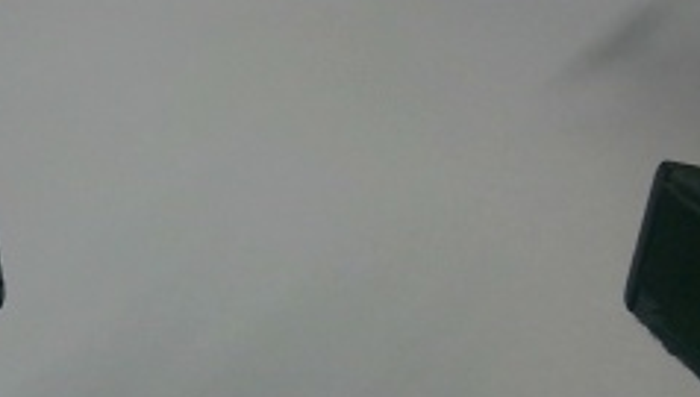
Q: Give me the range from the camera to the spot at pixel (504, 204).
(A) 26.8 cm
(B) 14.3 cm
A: (A) 26.8 cm
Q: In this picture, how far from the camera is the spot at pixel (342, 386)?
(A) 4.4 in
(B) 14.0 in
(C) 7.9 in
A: (C) 7.9 in
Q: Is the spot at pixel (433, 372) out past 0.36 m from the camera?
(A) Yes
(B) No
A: (B) No
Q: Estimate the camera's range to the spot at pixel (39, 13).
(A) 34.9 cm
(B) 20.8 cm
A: (A) 34.9 cm
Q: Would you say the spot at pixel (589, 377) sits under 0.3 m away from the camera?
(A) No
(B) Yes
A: (B) Yes
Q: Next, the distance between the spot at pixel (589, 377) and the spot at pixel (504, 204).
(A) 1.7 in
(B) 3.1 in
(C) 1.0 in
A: (B) 3.1 in
